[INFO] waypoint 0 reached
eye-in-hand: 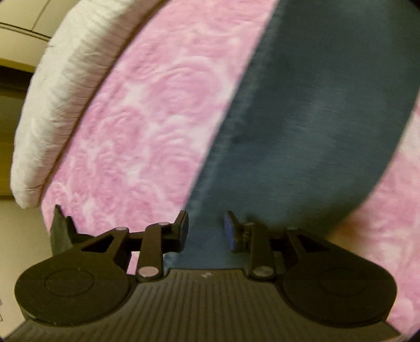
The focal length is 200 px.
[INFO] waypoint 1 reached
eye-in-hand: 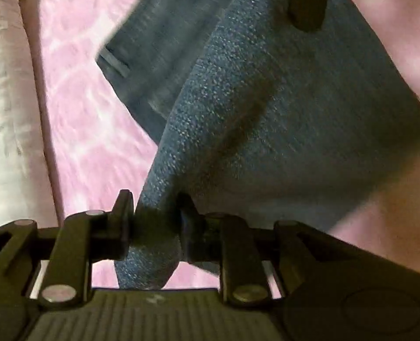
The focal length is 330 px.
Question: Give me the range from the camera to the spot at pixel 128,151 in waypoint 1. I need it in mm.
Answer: Roughly 453 mm.

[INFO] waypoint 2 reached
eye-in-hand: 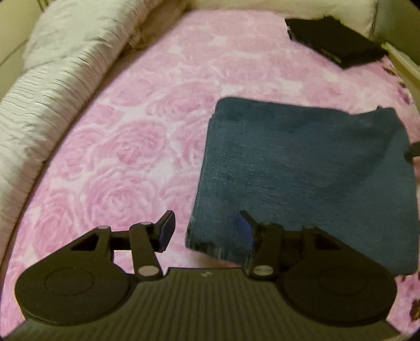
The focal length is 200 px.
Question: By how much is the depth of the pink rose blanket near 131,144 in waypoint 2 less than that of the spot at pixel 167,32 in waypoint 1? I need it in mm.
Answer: 84 mm.

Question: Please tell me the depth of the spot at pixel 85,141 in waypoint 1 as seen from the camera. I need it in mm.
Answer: Roughly 485 mm.

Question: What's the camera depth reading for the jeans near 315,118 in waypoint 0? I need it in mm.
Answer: Roughly 183 mm.

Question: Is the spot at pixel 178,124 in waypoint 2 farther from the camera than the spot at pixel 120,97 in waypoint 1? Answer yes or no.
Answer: No.

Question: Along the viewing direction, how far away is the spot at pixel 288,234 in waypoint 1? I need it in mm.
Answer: Roughly 95 mm.

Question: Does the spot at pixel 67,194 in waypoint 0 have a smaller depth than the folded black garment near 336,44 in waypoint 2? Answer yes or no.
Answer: No.

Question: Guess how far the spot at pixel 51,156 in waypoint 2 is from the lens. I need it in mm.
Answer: Roughly 324 mm.

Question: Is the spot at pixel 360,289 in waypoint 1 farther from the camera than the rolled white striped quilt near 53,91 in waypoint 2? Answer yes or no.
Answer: No.

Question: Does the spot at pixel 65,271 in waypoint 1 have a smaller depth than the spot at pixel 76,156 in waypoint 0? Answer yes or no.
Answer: Yes.

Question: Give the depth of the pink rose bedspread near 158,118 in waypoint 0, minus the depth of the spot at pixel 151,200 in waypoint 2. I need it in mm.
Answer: 39 mm.

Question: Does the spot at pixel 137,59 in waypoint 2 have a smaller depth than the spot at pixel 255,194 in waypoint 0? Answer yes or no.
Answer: No.

